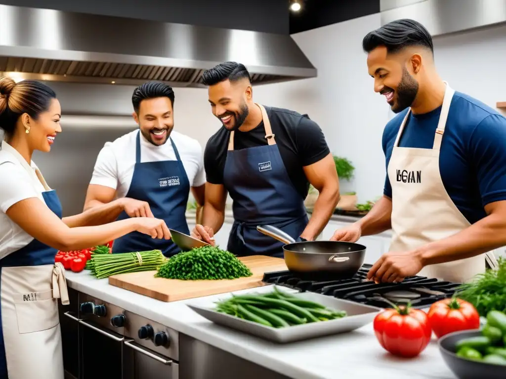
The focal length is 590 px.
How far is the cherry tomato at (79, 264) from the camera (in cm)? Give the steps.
Endpoints: (70, 264), (85, 264)
True size ~ 6.9 cm
Size in the image = 85 - 70 = 15 px
Depth = focal length * true size / size in the image = 590 * 6.9 / 15 = 271.4 cm
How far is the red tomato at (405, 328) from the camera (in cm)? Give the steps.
Endpoints: (373, 331), (431, 331)
True size ~ 13.5 cm
Size in the image = 431 - 373 = 58 px
Depth = focal length * true size / size in the image = 590 * 13.5 / 58 = 137.3 cm
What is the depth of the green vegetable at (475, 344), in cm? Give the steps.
Endpoints: (456, 343), (491, 343)
True size ~ 6.8 cm
Size in the image = 491 - 456 = 35 px
Depth = focal length * true size / size in the image = 590 * 6.8 / 35 = 114.6 cm
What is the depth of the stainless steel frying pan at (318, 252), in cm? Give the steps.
Endpoints: (257, 230), (365, 253)
True size ~ 37.7 cm
Size in the image = sqrt((365 - 257)**2 + (253 - 230)**2) = 110 px
Depth = focal length * true size / size in the image = 590 * 37.7 / 110 = 202.2 cm
